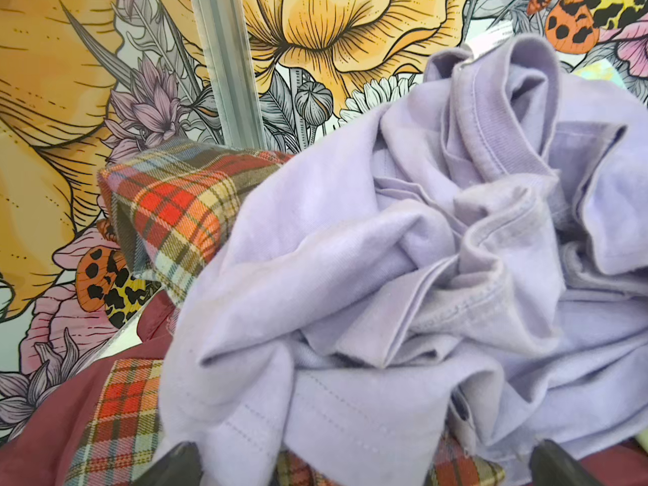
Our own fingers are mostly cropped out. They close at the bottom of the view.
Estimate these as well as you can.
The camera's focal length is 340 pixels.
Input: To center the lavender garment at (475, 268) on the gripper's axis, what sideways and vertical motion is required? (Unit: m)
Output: Right 0.036 m, then up 0.039 m.
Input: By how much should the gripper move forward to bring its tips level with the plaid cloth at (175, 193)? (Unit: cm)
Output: 9.2 cm.
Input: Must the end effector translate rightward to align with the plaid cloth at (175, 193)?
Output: No.
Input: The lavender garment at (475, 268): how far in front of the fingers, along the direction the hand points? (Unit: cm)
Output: 3.5 cm.
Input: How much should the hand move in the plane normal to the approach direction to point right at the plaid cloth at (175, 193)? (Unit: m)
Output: Left 0.085 m, then up 0.047 m.
